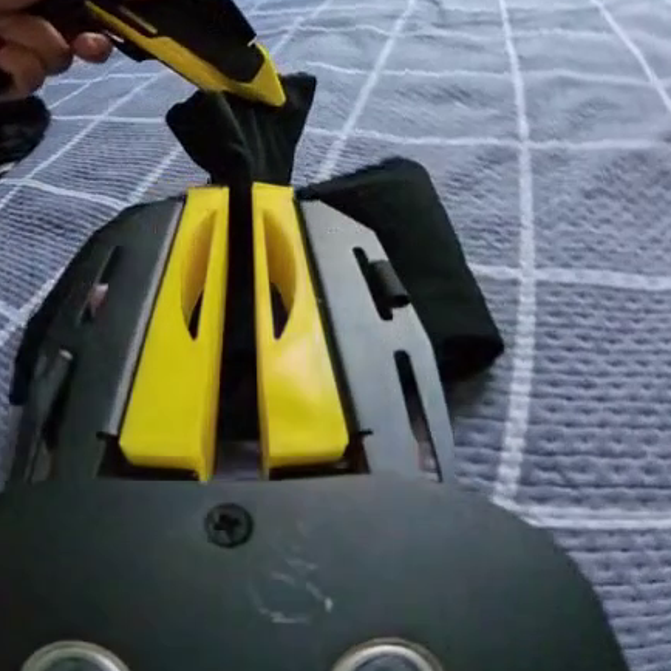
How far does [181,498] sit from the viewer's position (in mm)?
55

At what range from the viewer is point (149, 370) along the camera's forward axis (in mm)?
72

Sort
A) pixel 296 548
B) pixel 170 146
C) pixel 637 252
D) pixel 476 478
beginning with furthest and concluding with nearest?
pixel 170 146
pixel 637 252
pixel 476 478
pixel 296 548

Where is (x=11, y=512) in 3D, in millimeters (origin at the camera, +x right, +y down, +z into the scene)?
(-41, 27, 48)

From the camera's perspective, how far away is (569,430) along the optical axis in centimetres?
23.3

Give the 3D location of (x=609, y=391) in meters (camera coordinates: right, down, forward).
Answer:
(0.160, 0.042, 0.239)

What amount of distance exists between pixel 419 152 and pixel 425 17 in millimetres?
444

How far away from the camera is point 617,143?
36.2cm

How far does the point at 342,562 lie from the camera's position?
2.11 inches

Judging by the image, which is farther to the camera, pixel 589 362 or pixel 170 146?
pixel 170 146

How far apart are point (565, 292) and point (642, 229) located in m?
0.10

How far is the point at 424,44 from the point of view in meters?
0.56

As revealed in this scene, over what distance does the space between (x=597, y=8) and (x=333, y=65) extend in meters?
0.53

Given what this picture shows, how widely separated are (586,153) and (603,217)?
8.9 cm

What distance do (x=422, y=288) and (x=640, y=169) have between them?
253mm

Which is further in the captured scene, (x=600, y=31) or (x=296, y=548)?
(x=600, y=31)

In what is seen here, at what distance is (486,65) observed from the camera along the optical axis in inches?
19.39

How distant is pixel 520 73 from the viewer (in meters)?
0.47

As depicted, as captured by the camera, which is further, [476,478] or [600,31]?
[600,31]

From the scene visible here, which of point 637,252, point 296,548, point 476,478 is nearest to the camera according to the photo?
point 296,548

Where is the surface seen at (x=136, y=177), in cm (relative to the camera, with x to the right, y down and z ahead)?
(-22.2, -17.0, 43.0)

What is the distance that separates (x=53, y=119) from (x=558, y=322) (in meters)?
0.75

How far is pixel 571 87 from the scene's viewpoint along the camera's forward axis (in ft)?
1.41
